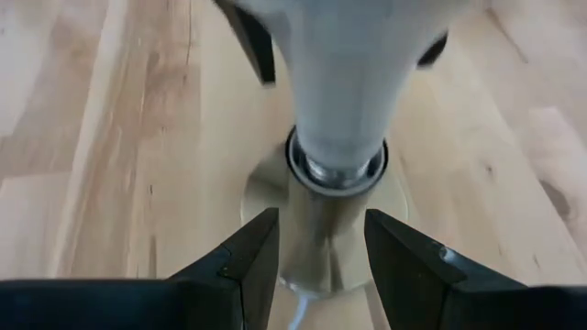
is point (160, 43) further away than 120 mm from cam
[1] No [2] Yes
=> 2
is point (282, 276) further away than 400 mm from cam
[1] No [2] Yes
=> 1
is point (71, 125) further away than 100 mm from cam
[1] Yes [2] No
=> 1
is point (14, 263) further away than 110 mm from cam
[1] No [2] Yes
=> 2
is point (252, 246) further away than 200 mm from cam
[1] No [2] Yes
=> 1
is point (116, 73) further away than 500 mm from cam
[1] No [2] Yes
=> 1
